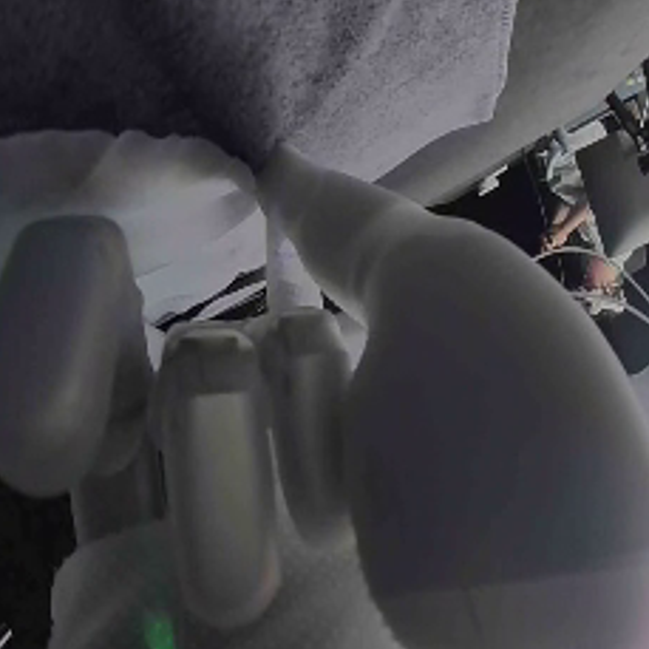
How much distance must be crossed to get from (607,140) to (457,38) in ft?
3.98

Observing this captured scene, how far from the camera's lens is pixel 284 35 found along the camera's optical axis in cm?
6.5

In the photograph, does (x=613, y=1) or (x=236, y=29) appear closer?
(x=236, y=29)

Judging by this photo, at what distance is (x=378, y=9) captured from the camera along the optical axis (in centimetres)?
6.8

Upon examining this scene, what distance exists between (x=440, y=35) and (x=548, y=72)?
0.14 metres

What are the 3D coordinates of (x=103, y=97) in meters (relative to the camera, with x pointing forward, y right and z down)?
(0.055, -0.039, -0.030)

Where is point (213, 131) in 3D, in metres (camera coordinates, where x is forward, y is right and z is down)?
(0.088, -0.028, -0.038)

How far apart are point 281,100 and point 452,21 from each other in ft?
0.16

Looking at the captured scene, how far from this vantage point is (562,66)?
0.570ft

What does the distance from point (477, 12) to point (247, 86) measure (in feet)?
0.21

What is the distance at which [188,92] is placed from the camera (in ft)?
0.22

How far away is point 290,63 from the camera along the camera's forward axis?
75 mm

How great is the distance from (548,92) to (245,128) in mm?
234

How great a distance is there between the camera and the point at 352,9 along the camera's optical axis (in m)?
0.07

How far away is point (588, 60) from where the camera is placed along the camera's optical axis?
17.9cm

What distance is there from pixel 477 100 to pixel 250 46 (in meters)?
0.13

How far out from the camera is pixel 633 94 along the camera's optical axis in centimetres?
75.2

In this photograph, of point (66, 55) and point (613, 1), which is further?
point (613, 1)

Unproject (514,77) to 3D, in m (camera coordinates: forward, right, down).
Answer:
(0.160, 0.095, -0.099)

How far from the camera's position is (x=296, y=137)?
11.6cm
